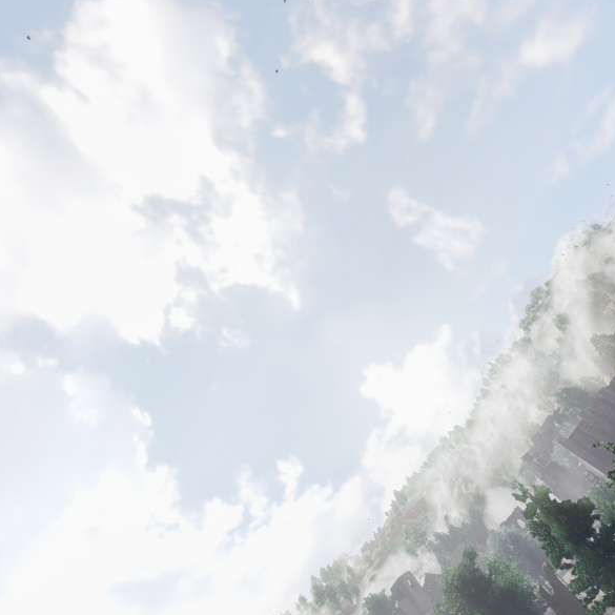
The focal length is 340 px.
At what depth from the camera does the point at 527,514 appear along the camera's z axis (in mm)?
22723

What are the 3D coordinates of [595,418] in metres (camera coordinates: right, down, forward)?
(41.82, 16.29, 47.08)

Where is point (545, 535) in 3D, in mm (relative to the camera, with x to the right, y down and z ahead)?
(16062, 15439, 21822)

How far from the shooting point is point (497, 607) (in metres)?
31.5

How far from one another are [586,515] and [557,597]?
25081 millimetres

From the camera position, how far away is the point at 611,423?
1821 inches

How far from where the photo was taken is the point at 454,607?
3285cm

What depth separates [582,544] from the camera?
19.9m

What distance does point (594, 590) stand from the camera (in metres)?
19.7

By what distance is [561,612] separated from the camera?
34005mm

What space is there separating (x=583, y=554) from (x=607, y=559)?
1.98m

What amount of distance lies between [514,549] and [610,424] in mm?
27223

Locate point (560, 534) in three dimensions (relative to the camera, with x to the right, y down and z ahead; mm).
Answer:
(16651, 14944, 21191)

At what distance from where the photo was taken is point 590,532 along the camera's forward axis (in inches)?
792

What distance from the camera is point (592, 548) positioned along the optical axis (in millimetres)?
19881

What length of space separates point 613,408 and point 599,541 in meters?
37.6

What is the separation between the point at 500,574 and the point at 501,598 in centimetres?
193
